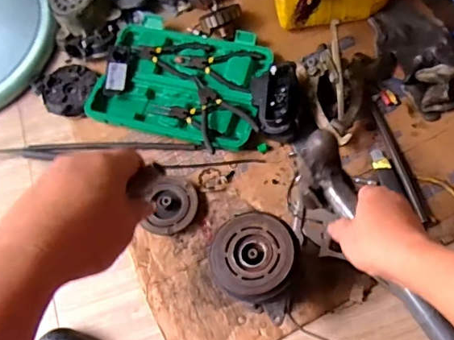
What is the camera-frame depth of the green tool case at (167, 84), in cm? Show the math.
Edge pixels: (95, 85), (258, 128)
Real size across the line of sight ≈ 29.2 cm
Size in the image = √((258 - 95)² + (128 - 85)²) = 169 px
Focal length ≈ 460 px
Distance = focal length · real size / size in the image = 460 · 29.2 / 169 = 79.5 cm
